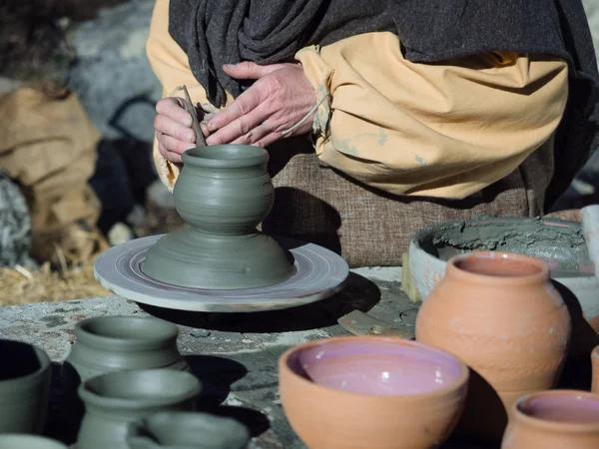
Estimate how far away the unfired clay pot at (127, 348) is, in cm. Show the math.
Edges: (66, 358), (177, 345)
Physical size ≈ 9.8 cm
Size in pixels = √((177 - 66)² + (358 - 345)²) = 112 px
Focal length ≈ 1540 px
Depth = focal length × physical size / size in pixels = 1540 × 9.8 / 112 = 134.8 cm
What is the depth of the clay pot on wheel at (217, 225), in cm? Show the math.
Edges: (141, 265), (294, 265)
Physical size ≈ 16.1 cm
Size in pixels = 294 - 141 = 153 px
Depth = focal length × physical size / size in pixels = 1540 × 16.1 / 153 = 162.1 cm
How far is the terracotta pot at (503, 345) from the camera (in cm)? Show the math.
Edges: (492, 252), (492, 439)
Physical size ≈ 16.1 cm
Size in pixels = 439 - 252 = 187 px
Depth = focal length × physical size / size in pixels = 1540 × 16.1 / 187 = 132.6 cm
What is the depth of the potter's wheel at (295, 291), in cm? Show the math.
Edges: (93, 272), (347, 279)
Physical size ≈ 26.5 cm
Size in pixels = √((347 - 93)² + (279 - 272)²) = 254 px
Depth = focal length × physical size / size in pixels = 1540 × 26.5 / 254 = 160.7 cm
